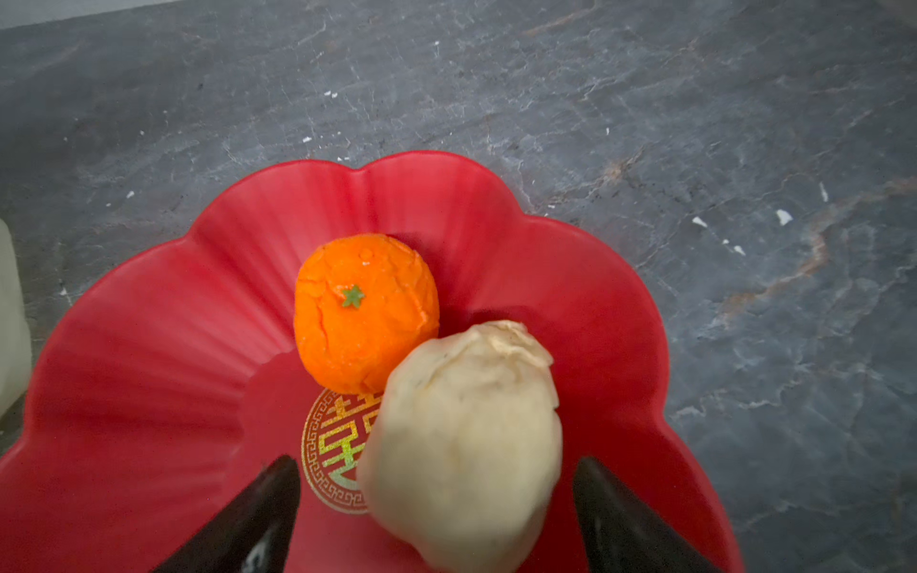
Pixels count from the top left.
As viewed from the wrist camera, by how much is the spot at (461, 436) above or below the gripper's line? [millimeters] Use a full sentence.
Looking through the wrist camera, the vertical separation between the gripper's forward line and the spot at (461, 436) is 7 mm up.
Robot, how far forward along the tool axis is the orange at (364, 313) from your fingertips? [millimeters] Use a full sentence.
For the fingertips to be even with the orange at (364, 313), the arm must advance 48 mm.
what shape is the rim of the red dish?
scalloped, like a flower
Measure the sideways offset of the red plate at (148, 347) from the jaws. [millimeters] Use a full sentence.
Centering the tool tip on the red plate at (148, 347) calls for a sideways translation of 136 mm to the left.
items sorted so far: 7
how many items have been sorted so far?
7 items
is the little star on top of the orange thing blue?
no, it's green
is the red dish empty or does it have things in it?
it has things in it
Does the orange at (364, 313) lie left or right of the jaws? Use a full sentence.
To bring the tool in line with the orange at (364, 313), nudge it left.
